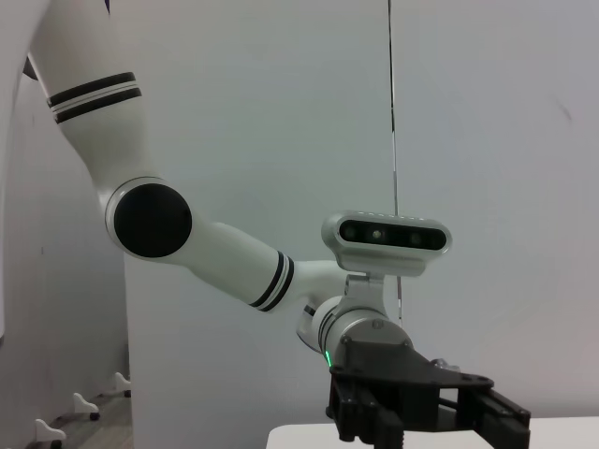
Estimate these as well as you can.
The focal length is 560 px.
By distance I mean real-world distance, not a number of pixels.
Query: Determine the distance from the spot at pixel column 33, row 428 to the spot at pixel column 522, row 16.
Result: approx. 105 in
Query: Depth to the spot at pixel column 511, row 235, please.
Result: approx. 31 in
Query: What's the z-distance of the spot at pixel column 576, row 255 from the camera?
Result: approx. 31 in
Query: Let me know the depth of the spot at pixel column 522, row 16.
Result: approx. 31 in
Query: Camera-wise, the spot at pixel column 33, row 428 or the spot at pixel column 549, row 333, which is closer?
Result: the spot at pixel column 549, row 333
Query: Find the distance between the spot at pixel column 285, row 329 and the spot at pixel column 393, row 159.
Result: approx. 11 in
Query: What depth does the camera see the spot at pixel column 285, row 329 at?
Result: approx. 32 in
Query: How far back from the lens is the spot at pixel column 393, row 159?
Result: approx. 32 in
